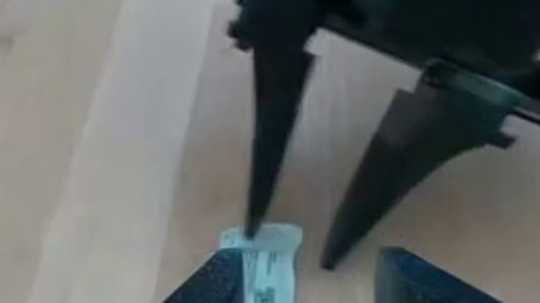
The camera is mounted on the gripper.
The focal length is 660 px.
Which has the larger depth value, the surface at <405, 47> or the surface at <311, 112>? The surface at <311, 112>.
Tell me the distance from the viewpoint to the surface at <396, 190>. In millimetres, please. Approximately 219 millimeters.
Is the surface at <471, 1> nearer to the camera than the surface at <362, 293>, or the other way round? The surface at <471, 1>.
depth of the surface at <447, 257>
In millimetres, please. Approximately 241 millimeters.
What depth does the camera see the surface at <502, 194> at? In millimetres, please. Approximately 255 millimeters.
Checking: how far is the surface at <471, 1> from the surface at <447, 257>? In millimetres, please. Approximately 103 millimeters.
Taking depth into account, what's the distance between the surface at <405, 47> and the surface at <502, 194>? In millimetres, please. Approximately 96 millimeters.
